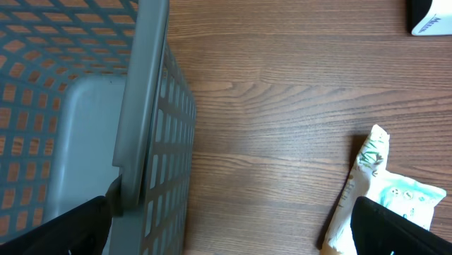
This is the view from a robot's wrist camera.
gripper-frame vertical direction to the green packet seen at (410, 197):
down
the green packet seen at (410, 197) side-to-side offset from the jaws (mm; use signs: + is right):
+257
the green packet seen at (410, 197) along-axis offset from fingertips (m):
0.17
